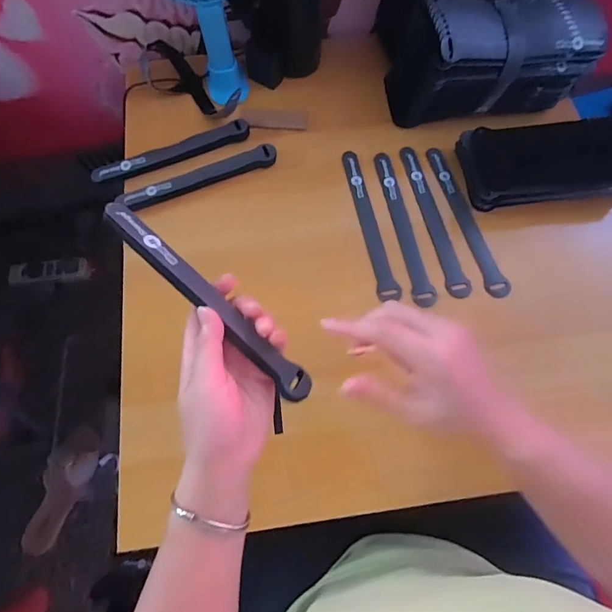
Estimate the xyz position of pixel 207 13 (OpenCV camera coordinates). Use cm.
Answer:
(-11.8, -34.8, 42.6)

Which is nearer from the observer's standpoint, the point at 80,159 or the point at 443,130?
the point at 443,130

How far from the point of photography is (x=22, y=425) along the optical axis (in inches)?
33.52

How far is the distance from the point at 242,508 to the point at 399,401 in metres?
0.14

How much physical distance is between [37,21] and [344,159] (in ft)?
1.50

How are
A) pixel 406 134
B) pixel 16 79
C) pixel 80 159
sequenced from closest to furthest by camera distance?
pixel 406 134 → pixel 16 79 → pixel 80 159

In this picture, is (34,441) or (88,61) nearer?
(88,61)

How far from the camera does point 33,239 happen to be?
38.48 inches

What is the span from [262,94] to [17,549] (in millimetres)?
999

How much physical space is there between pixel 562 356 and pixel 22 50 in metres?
0.90

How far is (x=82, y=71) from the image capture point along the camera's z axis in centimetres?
55.7

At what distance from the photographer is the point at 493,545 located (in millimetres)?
427

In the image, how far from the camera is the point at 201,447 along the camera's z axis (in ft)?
0.89

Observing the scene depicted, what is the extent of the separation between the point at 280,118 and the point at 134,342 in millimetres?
342

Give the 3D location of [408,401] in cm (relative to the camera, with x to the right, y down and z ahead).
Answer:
(6.5, 6.0, 26.2)

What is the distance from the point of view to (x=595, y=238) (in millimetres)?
507

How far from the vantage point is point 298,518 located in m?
0.38

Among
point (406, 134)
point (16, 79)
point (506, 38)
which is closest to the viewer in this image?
point (506, 38)

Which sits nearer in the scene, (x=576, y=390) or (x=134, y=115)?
(x=134, y=115)

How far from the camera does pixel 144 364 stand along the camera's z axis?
0.43 meters

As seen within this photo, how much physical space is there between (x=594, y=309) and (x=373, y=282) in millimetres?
320

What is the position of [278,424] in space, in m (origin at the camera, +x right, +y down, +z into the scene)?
(-0.028, 0.115, 0.402)

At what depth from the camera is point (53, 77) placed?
56.3cm
